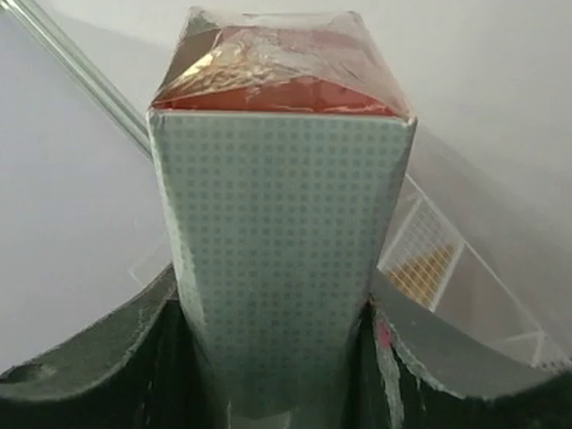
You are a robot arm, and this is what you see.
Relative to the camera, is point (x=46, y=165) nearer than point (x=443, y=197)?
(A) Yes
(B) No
B
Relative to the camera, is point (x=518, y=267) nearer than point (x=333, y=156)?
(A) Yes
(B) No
B
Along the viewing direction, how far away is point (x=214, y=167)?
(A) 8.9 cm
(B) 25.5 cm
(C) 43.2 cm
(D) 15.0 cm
A
